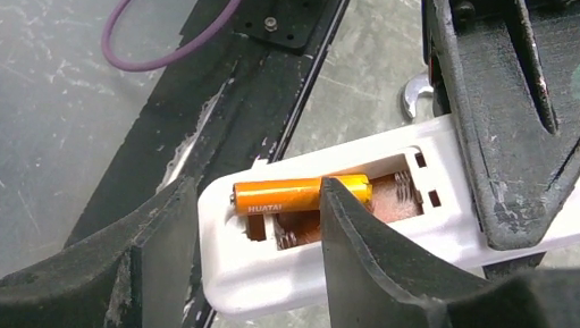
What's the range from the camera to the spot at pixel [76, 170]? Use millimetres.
389 millimetres

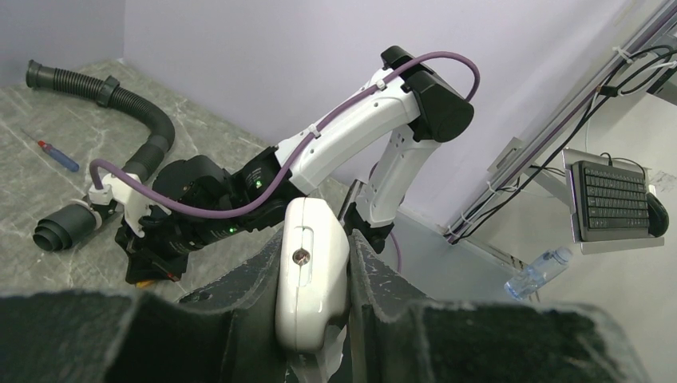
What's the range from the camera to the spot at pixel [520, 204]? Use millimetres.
998 millimetres

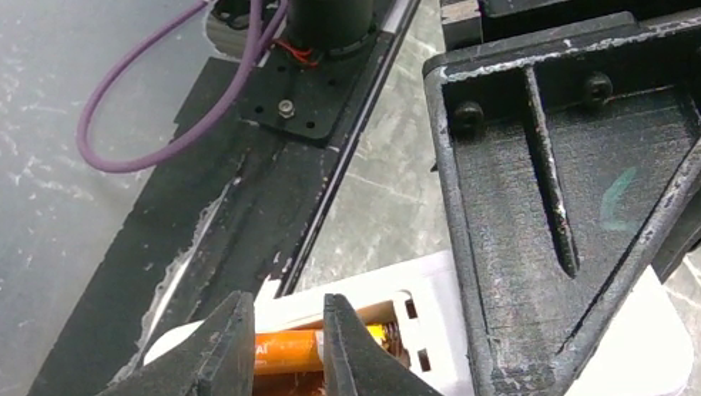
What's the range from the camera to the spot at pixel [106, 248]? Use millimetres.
402 millimetres

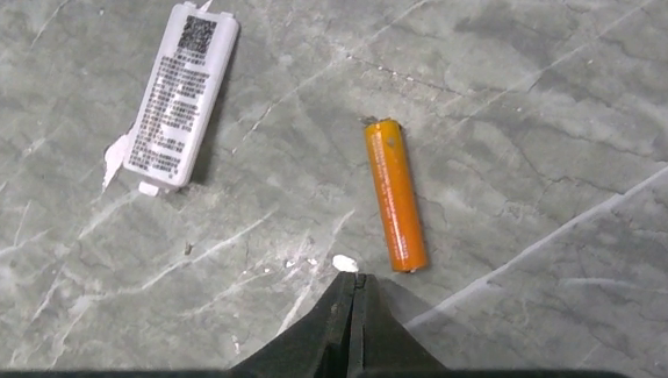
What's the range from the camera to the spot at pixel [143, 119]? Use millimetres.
168 millimetres

